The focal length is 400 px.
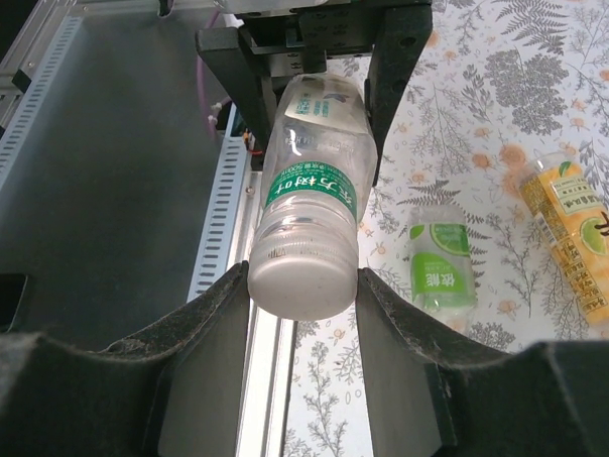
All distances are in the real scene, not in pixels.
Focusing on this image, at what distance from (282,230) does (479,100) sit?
493 millimetres

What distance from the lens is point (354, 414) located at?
1.272 feet

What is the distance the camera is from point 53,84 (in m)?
0.678

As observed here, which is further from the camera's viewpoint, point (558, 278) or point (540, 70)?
point (540, 70)

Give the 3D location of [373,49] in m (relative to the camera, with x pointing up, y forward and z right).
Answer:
(0.094, 0.207, 0.036)

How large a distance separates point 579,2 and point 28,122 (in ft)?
2.888

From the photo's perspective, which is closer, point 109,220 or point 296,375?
point 296,375

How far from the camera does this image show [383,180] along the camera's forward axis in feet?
1.634

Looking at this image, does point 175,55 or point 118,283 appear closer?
point 118,283

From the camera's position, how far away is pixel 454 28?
59.7 centimetres

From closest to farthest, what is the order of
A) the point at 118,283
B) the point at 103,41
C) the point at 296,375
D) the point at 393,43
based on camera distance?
the point at 393,43 < the point at 296,375 < the point at 118,283 < the point at 103,41

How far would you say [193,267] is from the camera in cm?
48.4

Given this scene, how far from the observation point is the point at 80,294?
0.491m

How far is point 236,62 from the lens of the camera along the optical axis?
190 millimetres

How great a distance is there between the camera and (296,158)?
0.591ft

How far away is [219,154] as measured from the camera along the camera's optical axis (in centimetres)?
55.6

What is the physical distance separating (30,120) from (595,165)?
82.1cm

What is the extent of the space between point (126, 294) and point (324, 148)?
39.1 centimetres

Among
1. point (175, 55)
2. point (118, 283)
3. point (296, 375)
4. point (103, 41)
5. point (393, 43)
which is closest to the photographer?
point (393, 43)

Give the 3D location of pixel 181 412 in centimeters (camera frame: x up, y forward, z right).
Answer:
(-3.2, 6.9, -2.1)

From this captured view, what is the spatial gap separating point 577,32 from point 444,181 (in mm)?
322

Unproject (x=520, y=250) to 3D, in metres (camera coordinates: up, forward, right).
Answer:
(-0.024, 0.433, 0.239)

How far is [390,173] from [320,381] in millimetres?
263
